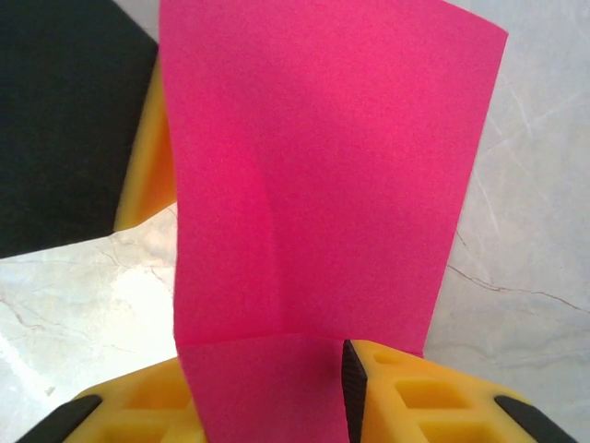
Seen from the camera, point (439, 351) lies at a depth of 10.6 centimeters.
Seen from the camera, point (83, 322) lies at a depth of 12.6 centimeters.
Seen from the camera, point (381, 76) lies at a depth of 10.8 centimeters.
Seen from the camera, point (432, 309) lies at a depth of 10.7 centimeters.
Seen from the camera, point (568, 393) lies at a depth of 10.0 centimeters.
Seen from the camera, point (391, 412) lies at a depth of 5.9 centimeters.
